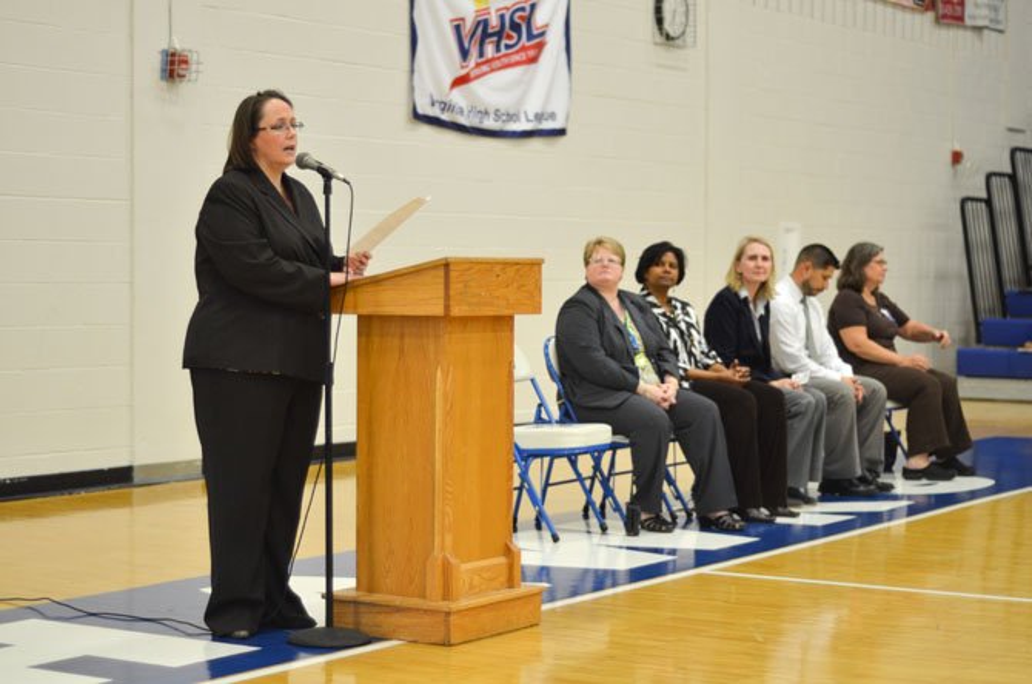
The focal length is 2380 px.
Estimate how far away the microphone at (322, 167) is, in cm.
601.6
